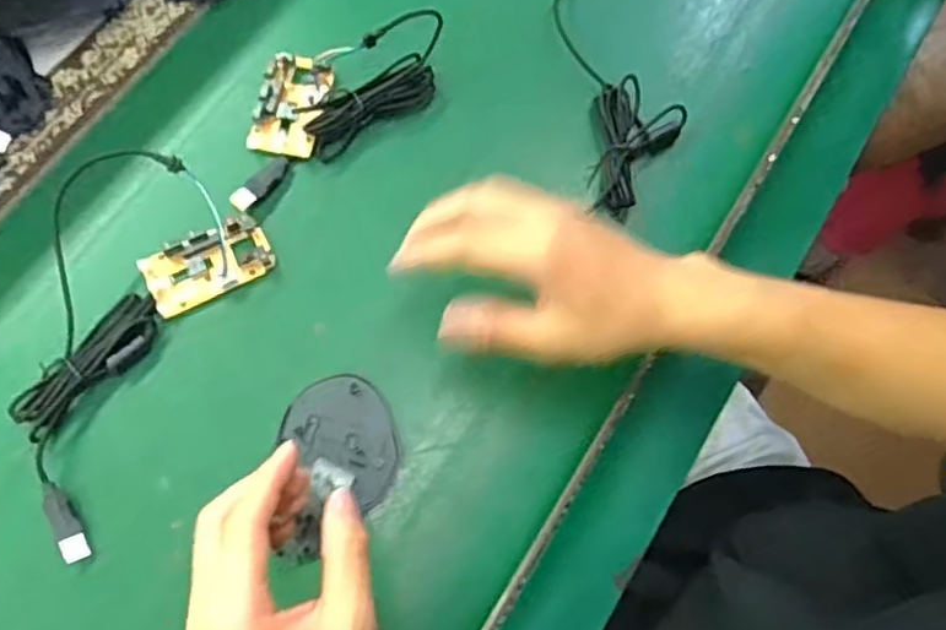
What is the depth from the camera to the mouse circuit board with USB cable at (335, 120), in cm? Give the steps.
Edge pixels: (231, 202), (442, 16)
True size across the line of sight ≈ 19.5 cm
Apparent size = sqrt((442 - 231)^2 + (202 - 16)^2) = 281 px
Focal length ≈ 750 px
Depth = focal length * true size / apparent size = 750 * 19.5 / 281 = 52.0 cm
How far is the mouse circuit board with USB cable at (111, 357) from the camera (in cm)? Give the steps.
Edge pixels: (261, 227), (57, 548)
True size across the line of sight ≈ 23.3 cm
Apparent size = sqrt((261 - 57)^2 + (548 - 227)^2) = 380 px
Depth = focal length * true size / apparent size = 750 * 23.3 / 380 = 46.0 cm
